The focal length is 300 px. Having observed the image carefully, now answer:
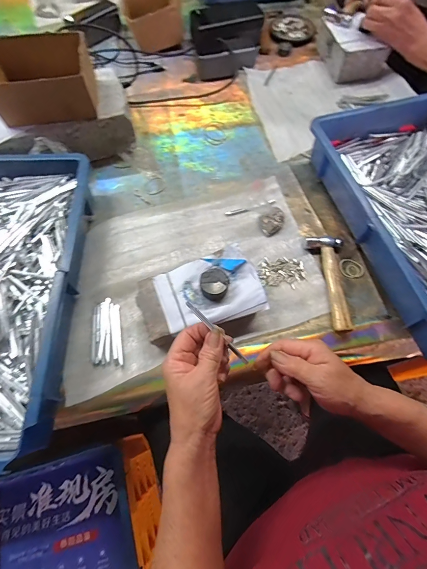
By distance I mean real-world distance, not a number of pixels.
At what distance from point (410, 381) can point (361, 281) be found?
62.7 centimetres

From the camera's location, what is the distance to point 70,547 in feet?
1.707

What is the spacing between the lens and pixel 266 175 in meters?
0.547

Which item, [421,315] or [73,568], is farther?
[73,568]

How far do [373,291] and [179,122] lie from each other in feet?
1.582

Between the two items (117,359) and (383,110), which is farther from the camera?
(383,110)

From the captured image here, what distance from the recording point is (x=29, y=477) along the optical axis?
560mm

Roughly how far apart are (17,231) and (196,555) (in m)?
0.447

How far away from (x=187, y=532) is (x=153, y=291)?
26.1 cm

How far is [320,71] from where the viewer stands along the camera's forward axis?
2.135 ft

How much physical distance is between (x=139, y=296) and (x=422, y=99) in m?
0.591

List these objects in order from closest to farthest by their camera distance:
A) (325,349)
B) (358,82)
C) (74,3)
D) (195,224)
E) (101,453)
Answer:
1. (325,349)
2. (195,224)
3. (101,453)
4. (358,82)
5. (74,3)

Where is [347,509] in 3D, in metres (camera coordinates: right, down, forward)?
(0.116, 0.195, 0.256)

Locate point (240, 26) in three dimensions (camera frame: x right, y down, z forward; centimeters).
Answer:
(5.6, -53.9, 61.8)

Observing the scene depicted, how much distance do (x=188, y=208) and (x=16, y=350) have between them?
1.073 feet

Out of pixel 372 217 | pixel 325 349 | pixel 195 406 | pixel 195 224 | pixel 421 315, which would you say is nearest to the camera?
pixel 195 406

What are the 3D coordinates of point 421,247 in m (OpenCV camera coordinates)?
(0.303, -0.054, 0.430)

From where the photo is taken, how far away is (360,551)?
0.215 meters

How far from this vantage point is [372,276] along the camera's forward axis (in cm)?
46.2

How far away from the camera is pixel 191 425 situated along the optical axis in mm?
264

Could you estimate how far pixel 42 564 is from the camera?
511 millimetres

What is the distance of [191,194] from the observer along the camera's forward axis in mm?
524
